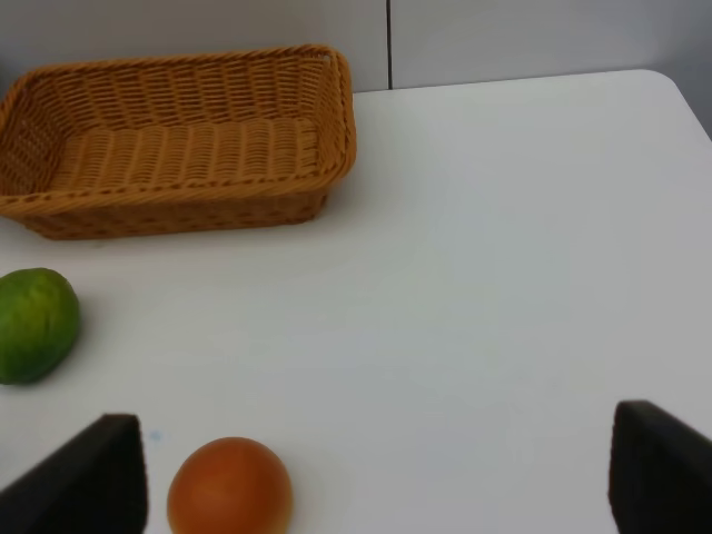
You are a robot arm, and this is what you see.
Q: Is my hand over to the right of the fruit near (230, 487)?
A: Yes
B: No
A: A
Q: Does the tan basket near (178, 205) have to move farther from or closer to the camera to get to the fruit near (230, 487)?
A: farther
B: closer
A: B
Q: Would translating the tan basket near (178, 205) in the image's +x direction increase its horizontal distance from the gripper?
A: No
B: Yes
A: A
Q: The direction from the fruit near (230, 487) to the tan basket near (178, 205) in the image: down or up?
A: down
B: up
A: B
